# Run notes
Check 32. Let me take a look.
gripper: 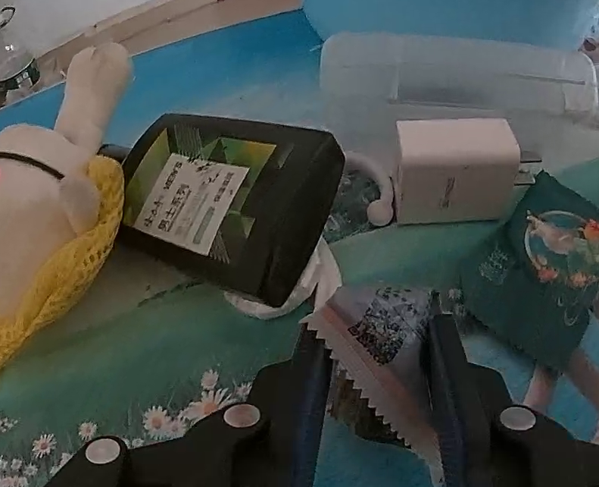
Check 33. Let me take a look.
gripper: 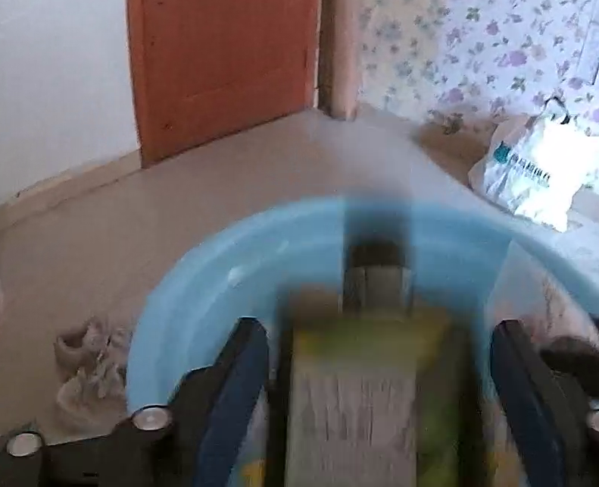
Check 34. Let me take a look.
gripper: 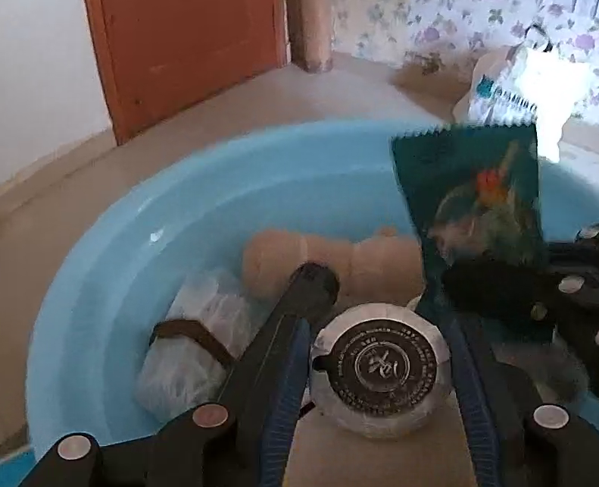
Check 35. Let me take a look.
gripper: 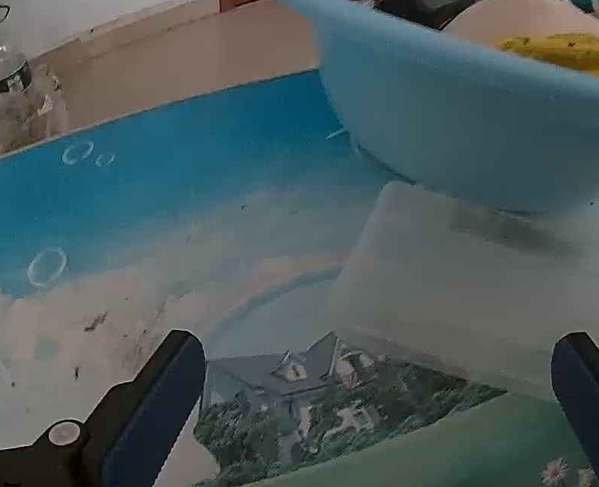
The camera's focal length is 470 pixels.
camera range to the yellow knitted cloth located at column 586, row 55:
10 cm
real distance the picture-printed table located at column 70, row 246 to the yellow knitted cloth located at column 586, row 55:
21 cm
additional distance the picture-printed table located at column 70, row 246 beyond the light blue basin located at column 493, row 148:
5 cm
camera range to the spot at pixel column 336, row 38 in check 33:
185 cm
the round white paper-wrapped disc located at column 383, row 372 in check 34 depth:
12 cm
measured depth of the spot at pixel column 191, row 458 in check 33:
7 cm
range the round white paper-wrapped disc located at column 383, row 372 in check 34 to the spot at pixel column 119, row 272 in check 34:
13 cm
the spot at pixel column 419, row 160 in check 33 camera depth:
171 cm
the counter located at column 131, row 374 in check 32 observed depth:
15 cm
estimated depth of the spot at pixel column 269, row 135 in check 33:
187 cm
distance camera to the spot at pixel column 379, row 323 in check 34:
12 cm
